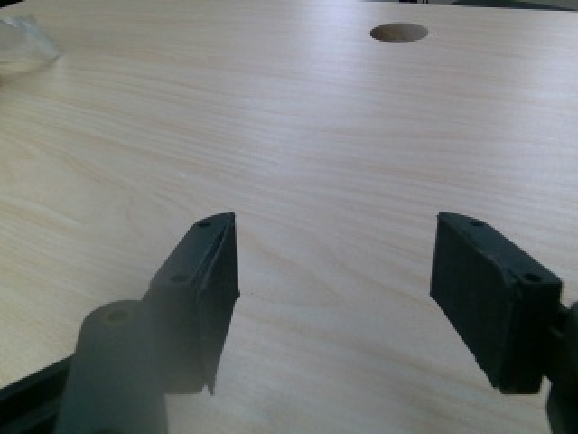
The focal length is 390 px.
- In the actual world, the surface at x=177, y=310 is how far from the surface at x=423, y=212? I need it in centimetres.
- 13.3 centimetres
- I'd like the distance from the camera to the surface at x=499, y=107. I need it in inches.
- 9.1 inches
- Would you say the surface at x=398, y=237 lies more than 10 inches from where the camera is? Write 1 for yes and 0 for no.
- 0
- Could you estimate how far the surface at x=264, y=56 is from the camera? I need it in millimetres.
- 323 millimetres
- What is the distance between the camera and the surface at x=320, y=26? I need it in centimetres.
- 36.4 centimetres
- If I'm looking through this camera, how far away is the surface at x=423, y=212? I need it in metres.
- 0.174 metres
